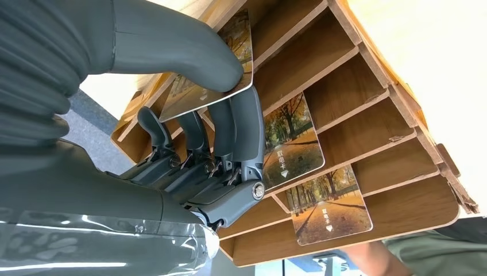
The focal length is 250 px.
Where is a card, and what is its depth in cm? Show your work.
Location: (330, 215)
Endpoints: (292, 220), (362, 196)
Span in pixels = sqrt((362 - 292)^2 + (220 - 196)^2) = 74 px
Real span: about 5.2 cm
Distance from the camera = focal length * real span / span in pixels = 250 * 5.2 / 74 = 17.6 cm
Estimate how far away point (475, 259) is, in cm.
59.6
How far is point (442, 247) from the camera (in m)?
0.638
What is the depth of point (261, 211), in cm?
21.1
